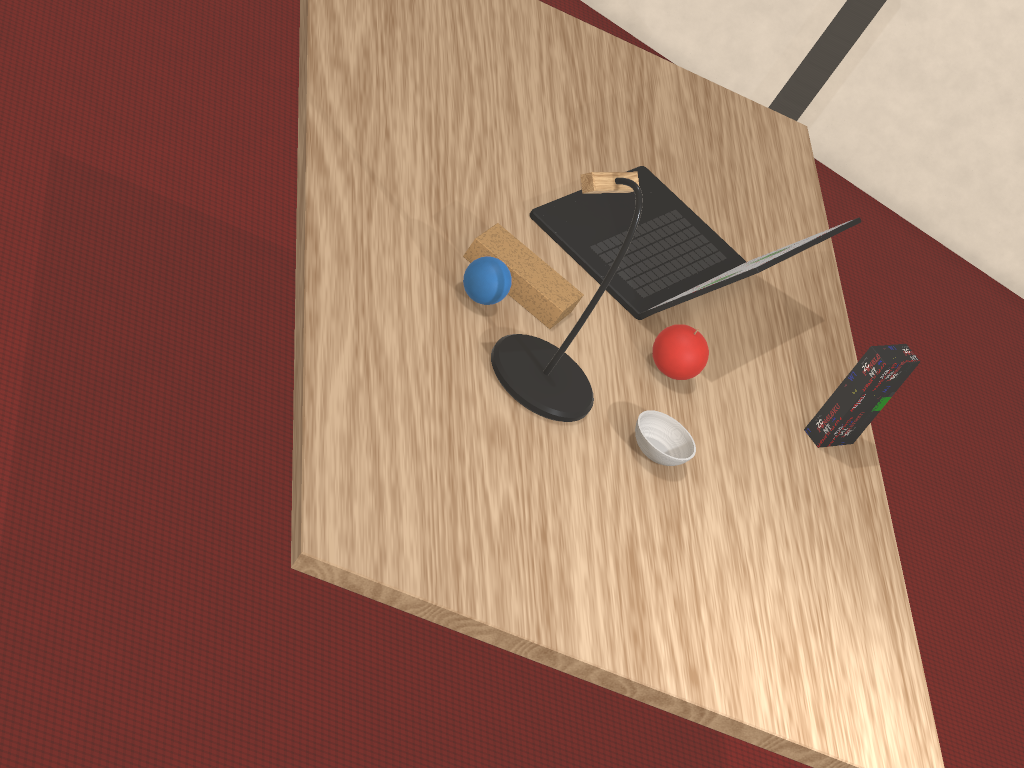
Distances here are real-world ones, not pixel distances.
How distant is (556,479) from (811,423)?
0.56 metres

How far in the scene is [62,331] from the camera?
5094 mm

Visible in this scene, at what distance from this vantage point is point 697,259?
4.57m

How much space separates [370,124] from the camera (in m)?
4.39

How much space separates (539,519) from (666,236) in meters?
0.81

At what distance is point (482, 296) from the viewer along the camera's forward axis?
4156mm

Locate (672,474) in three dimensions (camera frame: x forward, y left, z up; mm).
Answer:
(4135, -218, -123)

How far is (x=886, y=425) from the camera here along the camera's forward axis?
6.30m

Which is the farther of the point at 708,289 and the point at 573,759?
the point at 573,759

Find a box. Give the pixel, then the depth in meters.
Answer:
(528, 276), 4.237 meters

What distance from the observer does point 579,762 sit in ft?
16.35

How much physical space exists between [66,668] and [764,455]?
1.09 meters

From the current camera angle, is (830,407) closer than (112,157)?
Yes

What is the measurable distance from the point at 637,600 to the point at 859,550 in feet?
1.60

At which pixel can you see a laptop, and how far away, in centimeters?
(658, 248), 453.4 centimeters

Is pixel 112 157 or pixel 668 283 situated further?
pixel 112 157

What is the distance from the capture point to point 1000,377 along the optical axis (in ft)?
22.04

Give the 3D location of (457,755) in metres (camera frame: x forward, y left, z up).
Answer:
(4.836, 0.087, -0.591)

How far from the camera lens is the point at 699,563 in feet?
13.17
